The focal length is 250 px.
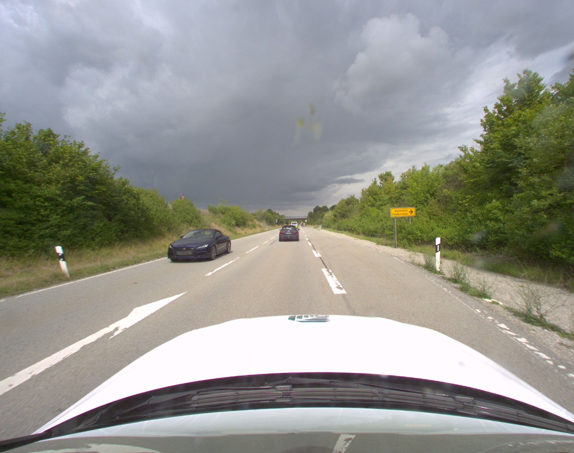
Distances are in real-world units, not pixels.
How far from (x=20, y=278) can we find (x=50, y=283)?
87.8 inches

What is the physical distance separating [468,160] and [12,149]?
24880 mm

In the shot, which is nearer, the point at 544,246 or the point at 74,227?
the point at 544,246

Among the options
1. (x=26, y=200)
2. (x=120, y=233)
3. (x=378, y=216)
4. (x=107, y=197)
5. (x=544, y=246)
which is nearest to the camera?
(x=544, y=246)

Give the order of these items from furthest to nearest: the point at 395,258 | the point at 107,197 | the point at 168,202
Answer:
1. the point at 168,202
2. the point at 107,197
3. the point at 395,258

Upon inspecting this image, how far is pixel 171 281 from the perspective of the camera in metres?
7.28

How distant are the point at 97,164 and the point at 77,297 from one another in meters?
11.0

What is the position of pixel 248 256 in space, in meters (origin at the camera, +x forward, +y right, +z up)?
(12.52, -1.84, -1.44)

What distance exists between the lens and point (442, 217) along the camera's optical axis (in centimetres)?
1599

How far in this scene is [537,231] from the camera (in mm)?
7506

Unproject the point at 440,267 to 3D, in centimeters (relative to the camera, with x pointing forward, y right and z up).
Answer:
(848, 542, -141)

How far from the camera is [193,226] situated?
2956 centimetres

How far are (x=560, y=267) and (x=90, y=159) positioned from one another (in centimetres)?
2069

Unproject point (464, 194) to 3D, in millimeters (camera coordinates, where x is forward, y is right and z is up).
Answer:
(14579, 10981, 1935)

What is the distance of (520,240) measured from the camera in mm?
7756

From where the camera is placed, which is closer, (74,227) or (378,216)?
(74,227)

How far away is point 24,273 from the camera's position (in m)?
9.53

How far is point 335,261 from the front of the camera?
9796 millimetres

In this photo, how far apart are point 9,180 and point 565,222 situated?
20749 millimetres

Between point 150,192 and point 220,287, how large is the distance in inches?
886

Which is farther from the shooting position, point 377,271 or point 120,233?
point 120,233

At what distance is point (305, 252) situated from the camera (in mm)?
13181

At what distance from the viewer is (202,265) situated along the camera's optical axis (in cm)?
1007
